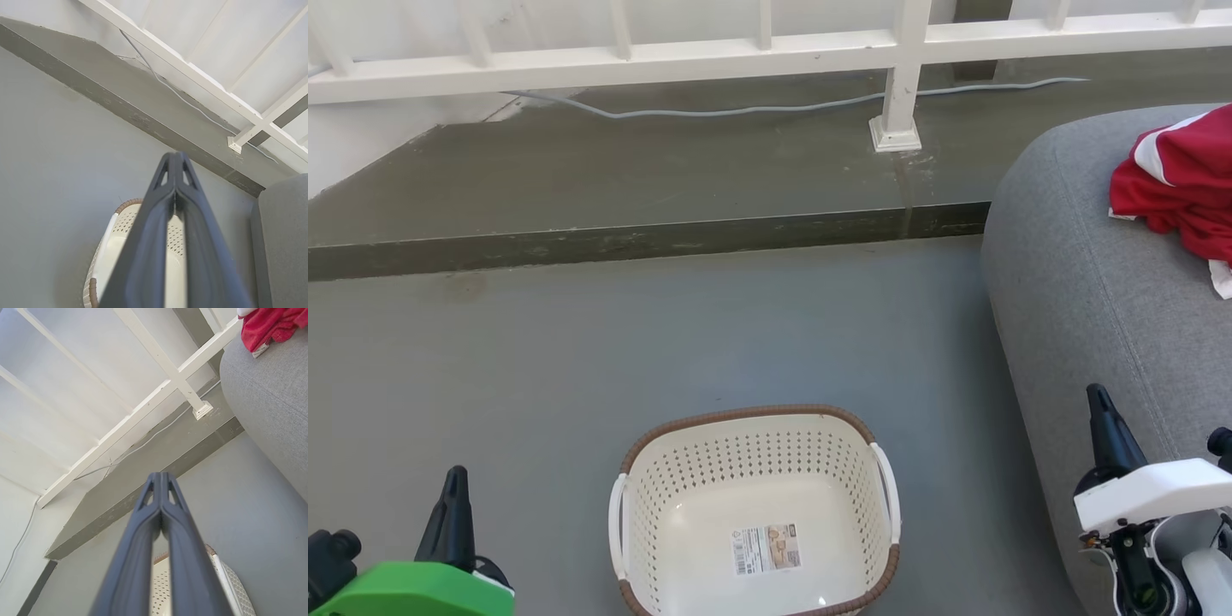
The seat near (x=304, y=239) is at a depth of 0.512 m.
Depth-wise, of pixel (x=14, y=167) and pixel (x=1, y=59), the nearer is pixel (x=14, y=167).
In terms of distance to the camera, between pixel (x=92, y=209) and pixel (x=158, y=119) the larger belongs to pixel (x=158, y=119).
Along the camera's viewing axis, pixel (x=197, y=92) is 1.035 m out.
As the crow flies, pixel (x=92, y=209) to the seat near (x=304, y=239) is 0.552 m.
